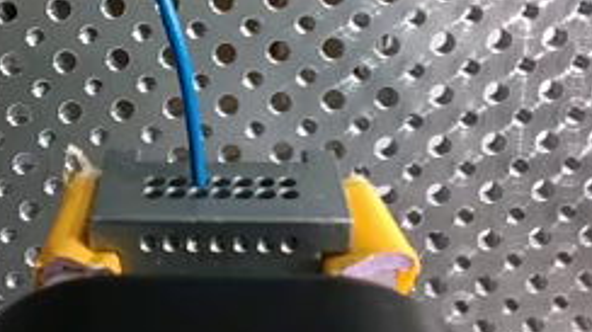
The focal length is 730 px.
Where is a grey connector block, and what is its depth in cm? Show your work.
Location: (260, 224)
Edge pixels: (93, 212), (348, 215)
Apparent span = √((348 - 93)² + (215 - 212)²) = 255 px
Physical span ≈ 4.4 cm
Depth = focal length · physical span / apparent span = 730 · 4.4 / 255 = 12.6 cm
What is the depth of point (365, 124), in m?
0.281
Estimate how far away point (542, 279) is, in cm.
29.7
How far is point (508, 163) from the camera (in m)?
0.282
